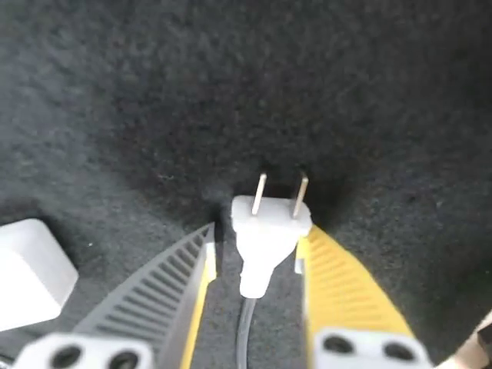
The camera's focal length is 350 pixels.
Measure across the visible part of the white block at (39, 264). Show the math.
Real size ≈ 4.1 cm
Edge pixels: (39, 220), (39, 322)
Apparent size = 322 − 220 = 102 px
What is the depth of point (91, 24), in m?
0.10
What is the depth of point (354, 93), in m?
0.11
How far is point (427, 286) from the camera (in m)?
0.16
